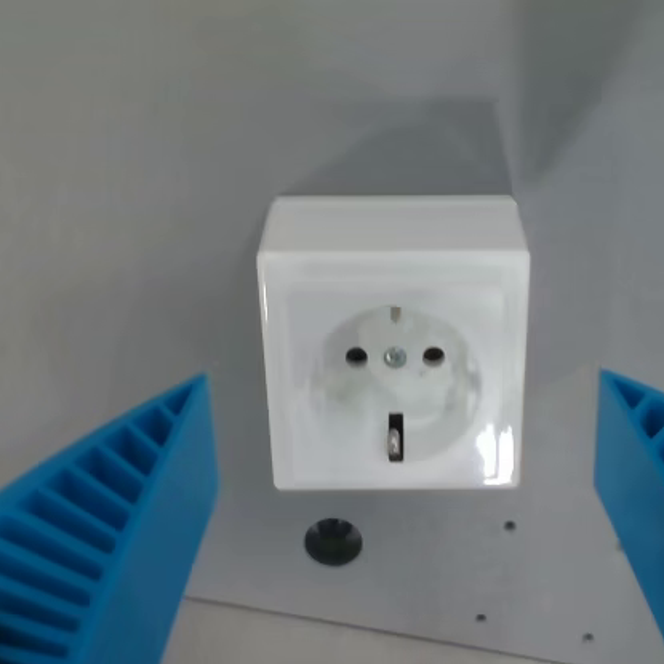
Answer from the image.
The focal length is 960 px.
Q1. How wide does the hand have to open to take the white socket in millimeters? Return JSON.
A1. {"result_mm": 60}

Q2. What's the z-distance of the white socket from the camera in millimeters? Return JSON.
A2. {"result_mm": 214}

